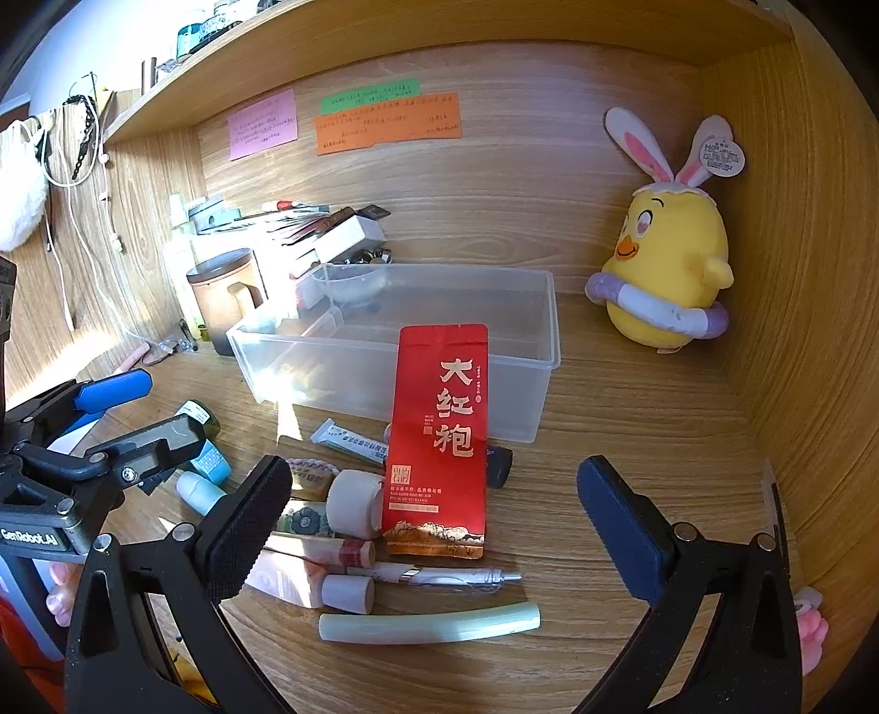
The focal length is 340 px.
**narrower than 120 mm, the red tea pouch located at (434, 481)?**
yes

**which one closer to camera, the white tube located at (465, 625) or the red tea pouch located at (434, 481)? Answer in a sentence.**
The white tube located at (465, 625) and the red tea pouch located at (434, 481) differ in depth, and the closer of them is the white tube.

